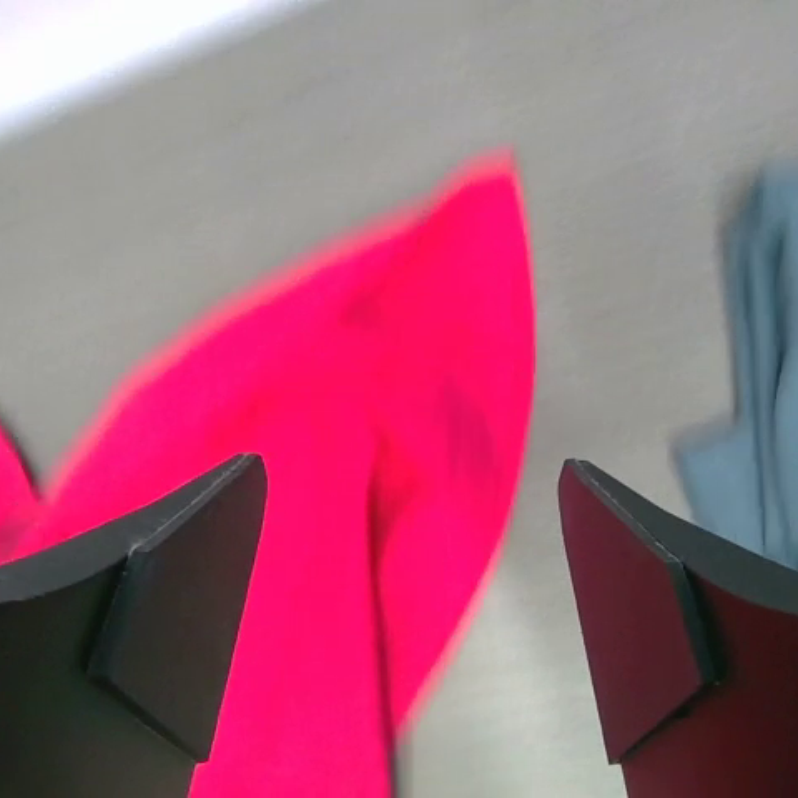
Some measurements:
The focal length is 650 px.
Input: Is the target, the cloth near column 374, row 373, left or right of where the fingers are?
Output: left
Input: What's the remaining forward stroke to the cloth near column 374, row 373? I need it in m. Digits only.
Output: 0.123
